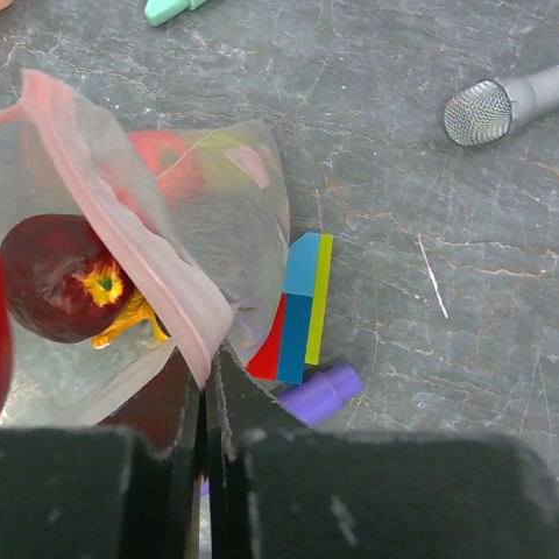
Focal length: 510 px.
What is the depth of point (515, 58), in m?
0.420
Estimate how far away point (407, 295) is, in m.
0.396
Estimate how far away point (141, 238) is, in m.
0.123
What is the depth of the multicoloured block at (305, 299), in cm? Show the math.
Actual size: about 11.5 cm
Opposite edges: (276, 381), (329, 234)
Size in pixels = sqrt((329 - 276)^2 + (381 - 234)^2) = 156 px
Distance from the camera = focal length * actual size / size in pixels = 510 * 11.5 / 156 = 37.6 cm
